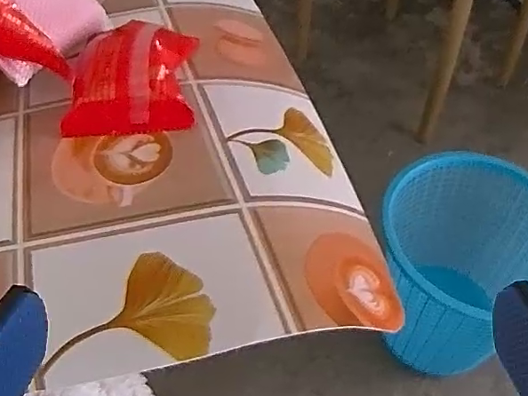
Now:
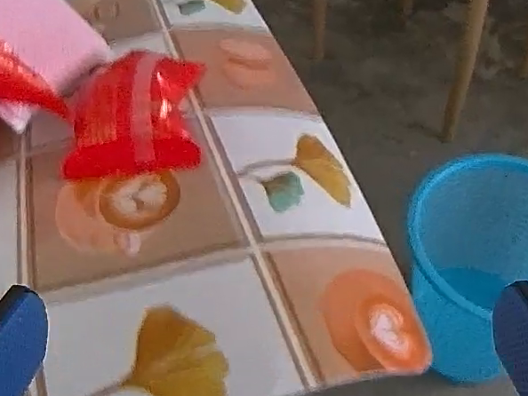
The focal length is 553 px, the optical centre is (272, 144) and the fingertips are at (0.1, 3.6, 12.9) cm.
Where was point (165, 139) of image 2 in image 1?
[161, 101]
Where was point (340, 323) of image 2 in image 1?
[320, 279]
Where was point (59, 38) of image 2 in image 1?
[63, 3]
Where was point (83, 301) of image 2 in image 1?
[75, 245]
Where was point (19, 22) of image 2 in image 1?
out of view
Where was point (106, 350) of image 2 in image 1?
[96, 293]
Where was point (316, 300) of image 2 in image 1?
[300, 256]
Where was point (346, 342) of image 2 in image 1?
[326, 296]
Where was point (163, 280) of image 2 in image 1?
[154, 229]
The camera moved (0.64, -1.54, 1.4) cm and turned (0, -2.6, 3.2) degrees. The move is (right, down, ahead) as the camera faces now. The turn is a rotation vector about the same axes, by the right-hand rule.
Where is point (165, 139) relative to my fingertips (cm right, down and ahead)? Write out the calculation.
In image 1: (161, 101)
Lens distortion: small
Corrected for the turn = (161, 101) rotated by (0, 2.6, -3.2) degrees = (185, 107)
Disparity in y = 107 - 139 = -32 px
Pixels from centre = 107 - 144 = -37 px
Depth = (focal length × move down - pixels from centre × move ahead) / disparity = (553 × (-1.54) - (-37) × 1.4) / (-32) = (-851.62 - (-51.8)) / (-32) = -799.82 / (-32) = 25.0 cm
Right of the camera = (x - centre x) × depth / focal length = (165 - 272) × 25.0 / 553 = -4.8 cm
Down from the camera = (y - centre y) × depth / focal length = (139 - 144) × 25.0 / 553 = -0.2 cm
From the fingertips = (right, down, depth) - fingertips = (-4.8, -0.2, 25.0) - (0.1, 3.6, 12.9) = (-4.9, -3.8, 12.1) cm
Between the fingers? no
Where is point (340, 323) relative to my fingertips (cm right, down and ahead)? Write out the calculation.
In image 1: (320, 279)
Lens distortion: too large to triangulate
Depth ≈ 20.1 cm
Right of the camera ≈ 2.6 cm
Down from the camera ≈ 6.8 cm
From the fingertips = (right, down, depth) - fingertips = (2.6, 6.8, 20.1) - (0.1, 3.6, 12.9) = (2.5, 3.2, 7.2) cm
Between the fingers? no
